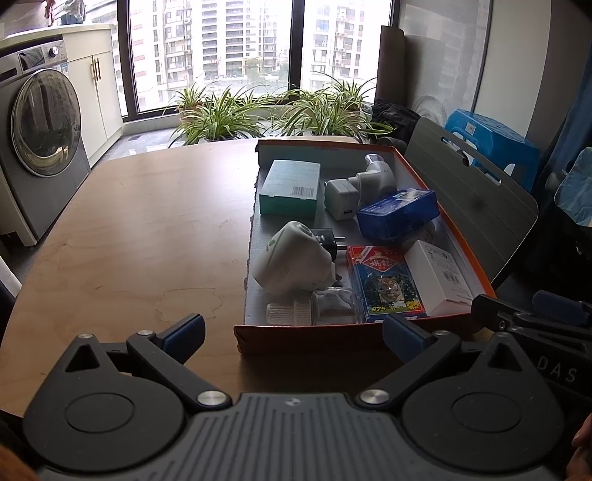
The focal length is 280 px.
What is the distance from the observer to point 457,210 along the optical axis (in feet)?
2.354

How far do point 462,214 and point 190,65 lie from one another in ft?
6.014

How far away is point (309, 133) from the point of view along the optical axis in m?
1.258

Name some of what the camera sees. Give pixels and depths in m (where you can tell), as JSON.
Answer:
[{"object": "plug adapter", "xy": [325, 239]}, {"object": "orange-walled cardboard box", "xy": [440, 207], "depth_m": 0.296}, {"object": "labelled box", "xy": [439, 275], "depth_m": 0.222}, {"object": "washing machine", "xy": [41, 129]}, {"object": "plastic case", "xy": [397, 215], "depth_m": 0.265}, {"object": "wooden tabletop", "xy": [147, 236], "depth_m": 0.307}]

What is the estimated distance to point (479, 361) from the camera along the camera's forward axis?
6.6 cm

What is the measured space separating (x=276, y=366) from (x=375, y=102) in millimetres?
1644

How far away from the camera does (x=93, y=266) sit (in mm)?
266

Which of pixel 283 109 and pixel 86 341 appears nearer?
pixel 86 341

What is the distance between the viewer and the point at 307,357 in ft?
0.690

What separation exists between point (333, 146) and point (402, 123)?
1042 millimetres

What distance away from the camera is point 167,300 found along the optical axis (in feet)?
0.796

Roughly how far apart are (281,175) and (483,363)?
32.1cm

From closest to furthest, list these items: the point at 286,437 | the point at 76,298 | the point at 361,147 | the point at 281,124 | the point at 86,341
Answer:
the point at 286,437 → the point at 86,341 → the point at 76,298 → the point at 361,147 → the point at 281,124

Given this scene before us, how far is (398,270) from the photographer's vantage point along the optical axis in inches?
9.97

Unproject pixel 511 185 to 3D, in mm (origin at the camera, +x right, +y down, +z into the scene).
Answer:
(541, -170, 516)

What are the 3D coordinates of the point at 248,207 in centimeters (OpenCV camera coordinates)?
(-6.0, -6.0, 35.3)

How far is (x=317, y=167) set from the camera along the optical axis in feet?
1.217

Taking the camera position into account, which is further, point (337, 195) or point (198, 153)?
point (198, 153)
